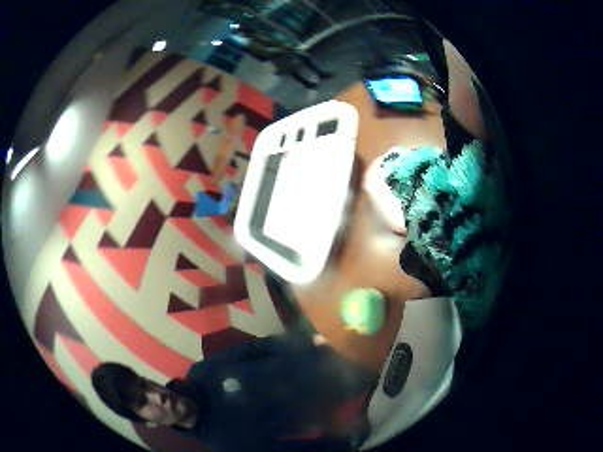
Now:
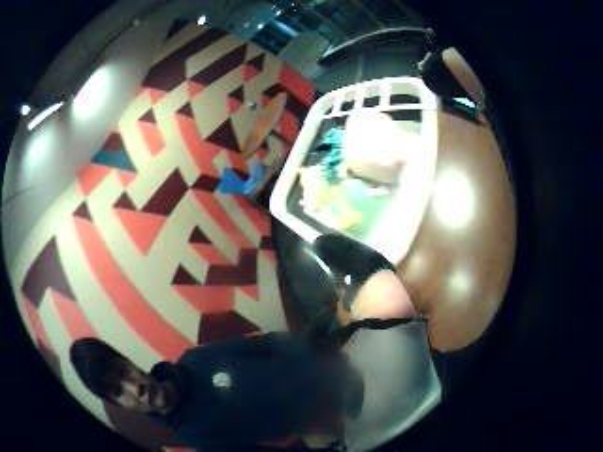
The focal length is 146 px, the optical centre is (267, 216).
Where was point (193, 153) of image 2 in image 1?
[165, 182]
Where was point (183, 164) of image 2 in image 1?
[157, 195]
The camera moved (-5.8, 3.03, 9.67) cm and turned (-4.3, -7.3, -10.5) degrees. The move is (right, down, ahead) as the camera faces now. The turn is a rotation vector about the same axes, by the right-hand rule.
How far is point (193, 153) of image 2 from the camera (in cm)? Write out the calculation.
In image 1: (165, 182)
Lens distortion: too large to triangulate
Estimated depth ≈ 203.9 cm
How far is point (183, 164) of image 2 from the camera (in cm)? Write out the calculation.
In image 1: (157, 195)
Lens distortion: too large to triangulate
Estimated depth ≈ 198.2 cm
